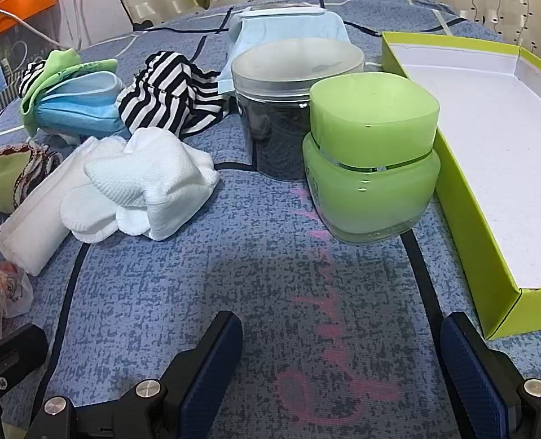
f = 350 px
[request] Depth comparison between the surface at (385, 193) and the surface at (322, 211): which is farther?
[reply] surface at (322, 211)
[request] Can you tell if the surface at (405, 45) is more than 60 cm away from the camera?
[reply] No
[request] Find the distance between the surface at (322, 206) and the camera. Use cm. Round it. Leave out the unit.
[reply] 14
